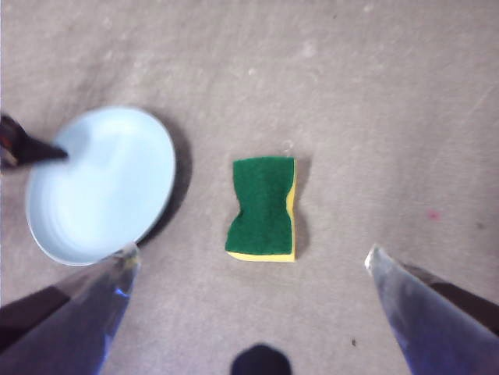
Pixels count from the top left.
Operator: How far does the sponge at (262,208) sit from the gripper fingertips? Roughly is fine.
Robot: ~209 millimeters
